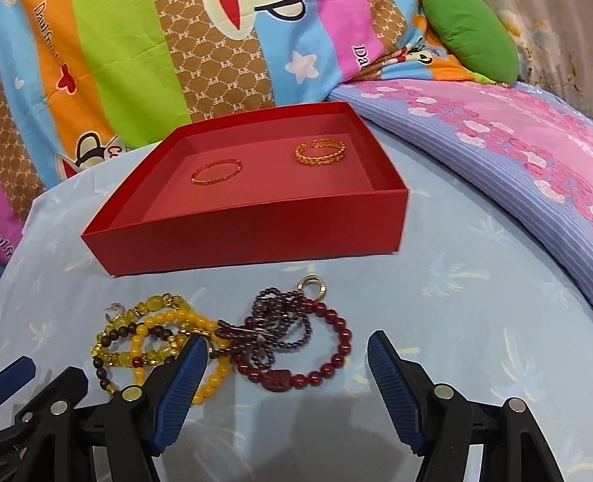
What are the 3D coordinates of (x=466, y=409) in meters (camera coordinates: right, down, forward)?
(0.051, 0.047, 0.058)

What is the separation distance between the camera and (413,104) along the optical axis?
1.111 feet

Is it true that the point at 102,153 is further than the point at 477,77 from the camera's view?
No

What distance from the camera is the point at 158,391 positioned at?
0.069m

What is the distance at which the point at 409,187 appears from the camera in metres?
0.246

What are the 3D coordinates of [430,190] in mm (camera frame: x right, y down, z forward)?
(128, -51, 240)

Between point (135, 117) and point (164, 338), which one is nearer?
point (164, 338)

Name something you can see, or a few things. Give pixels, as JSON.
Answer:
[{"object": "red bead bracelet", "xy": [332, 346]}]

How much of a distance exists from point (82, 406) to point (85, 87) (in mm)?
479

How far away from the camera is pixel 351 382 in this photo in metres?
0.124

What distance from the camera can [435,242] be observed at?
0.189 m

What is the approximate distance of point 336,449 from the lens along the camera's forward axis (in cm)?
9.9

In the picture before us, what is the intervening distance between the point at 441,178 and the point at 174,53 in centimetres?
42.5

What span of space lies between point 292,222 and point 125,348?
0.141 m

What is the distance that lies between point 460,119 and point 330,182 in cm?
21.7

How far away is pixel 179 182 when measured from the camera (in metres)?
0.312

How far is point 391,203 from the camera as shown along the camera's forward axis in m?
0.156
